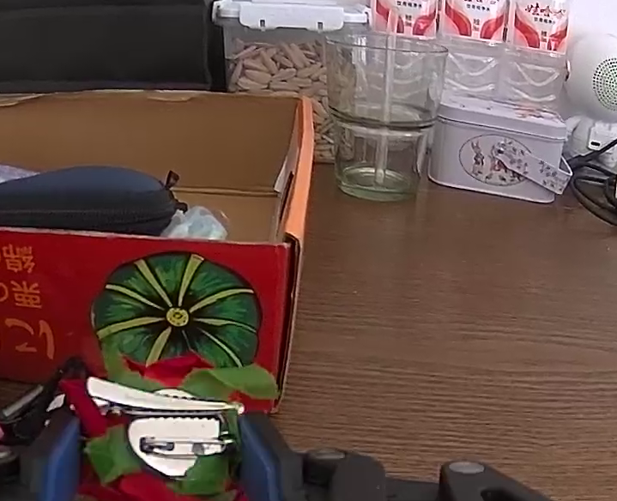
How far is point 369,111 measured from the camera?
42.2 centimetres

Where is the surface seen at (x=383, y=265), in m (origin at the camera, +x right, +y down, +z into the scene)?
(0.042, 0.008, 0.356)

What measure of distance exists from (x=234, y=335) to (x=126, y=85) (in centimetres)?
32.8

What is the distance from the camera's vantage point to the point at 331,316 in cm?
30.3

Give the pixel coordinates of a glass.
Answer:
(384, 119)

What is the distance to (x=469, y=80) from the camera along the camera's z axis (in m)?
0.53

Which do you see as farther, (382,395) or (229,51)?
(229,51)

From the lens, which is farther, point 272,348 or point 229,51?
point 229,51

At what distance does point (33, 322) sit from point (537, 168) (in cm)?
38.3

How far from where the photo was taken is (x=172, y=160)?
422 mm

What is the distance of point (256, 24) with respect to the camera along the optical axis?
45.3 cm

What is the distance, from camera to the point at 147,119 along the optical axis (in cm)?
40.9

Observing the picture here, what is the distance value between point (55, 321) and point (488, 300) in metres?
0.22

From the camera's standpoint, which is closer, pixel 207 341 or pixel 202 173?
pixel 207 341

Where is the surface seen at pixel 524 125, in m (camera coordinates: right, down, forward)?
(0.166, -0.093, 0.458)

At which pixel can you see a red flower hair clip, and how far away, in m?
(168, 444), 0.126 m

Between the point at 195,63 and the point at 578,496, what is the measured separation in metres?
0.39

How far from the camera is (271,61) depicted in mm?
476

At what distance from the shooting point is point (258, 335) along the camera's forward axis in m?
0.22
